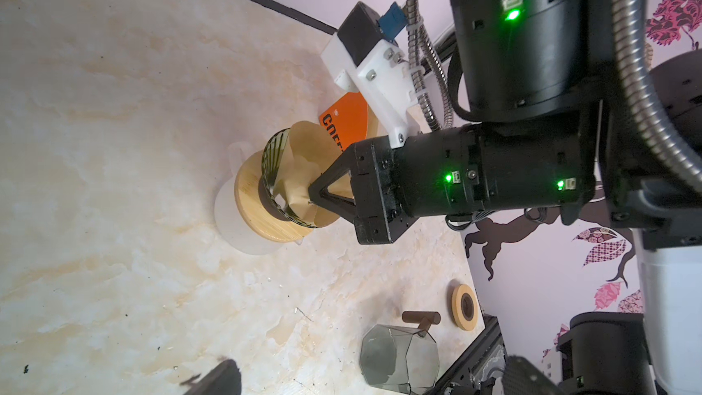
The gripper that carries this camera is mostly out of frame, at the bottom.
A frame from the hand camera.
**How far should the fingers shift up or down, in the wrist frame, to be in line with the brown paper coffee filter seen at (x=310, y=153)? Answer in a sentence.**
Shift 20 millimetres up to line up.

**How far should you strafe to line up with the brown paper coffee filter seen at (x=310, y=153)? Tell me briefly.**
57 millimetres left, roughly.

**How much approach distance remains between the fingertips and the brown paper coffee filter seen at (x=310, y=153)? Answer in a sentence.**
I'd say 212 millimetres.

